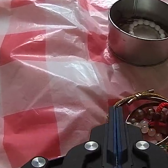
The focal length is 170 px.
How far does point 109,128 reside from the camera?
0.098 meters

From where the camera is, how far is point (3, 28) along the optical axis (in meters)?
0.207

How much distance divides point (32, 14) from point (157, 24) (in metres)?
0.188

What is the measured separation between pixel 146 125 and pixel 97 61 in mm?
99

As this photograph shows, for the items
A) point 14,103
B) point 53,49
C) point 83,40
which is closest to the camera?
point 14,103

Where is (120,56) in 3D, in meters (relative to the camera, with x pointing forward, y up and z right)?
(0.211, 0.036, 0.047)

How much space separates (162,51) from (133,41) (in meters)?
0.041

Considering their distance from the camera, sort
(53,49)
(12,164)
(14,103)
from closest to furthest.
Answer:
(12,164) < (14,103) < (53,49)

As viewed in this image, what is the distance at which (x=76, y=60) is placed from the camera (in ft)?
0.641

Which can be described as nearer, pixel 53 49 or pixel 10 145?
pixel 10 145

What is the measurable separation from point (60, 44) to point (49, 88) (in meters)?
0.064

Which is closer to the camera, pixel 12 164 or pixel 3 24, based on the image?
pixel 12 164

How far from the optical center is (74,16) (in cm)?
22.9

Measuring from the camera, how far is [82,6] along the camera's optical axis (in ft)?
0.829

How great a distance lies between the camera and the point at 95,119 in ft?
0.520

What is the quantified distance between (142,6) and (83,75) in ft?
0.481

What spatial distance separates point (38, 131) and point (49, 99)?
0.032 meters

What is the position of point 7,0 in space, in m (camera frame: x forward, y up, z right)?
(0.227, 0.127, -0.128)

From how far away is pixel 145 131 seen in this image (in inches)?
5.79

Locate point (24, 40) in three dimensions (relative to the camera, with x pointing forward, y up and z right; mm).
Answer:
(192, 50, -74)

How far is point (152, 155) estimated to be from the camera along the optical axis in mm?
68

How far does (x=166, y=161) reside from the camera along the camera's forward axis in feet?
0.205

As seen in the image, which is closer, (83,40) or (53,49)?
(53,49)
